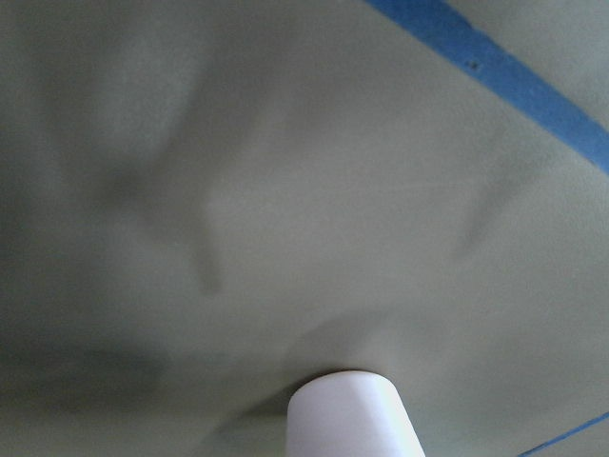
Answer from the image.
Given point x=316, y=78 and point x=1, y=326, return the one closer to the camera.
point x=316, y=78
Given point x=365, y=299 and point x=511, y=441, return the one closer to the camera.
point x=365, y=299
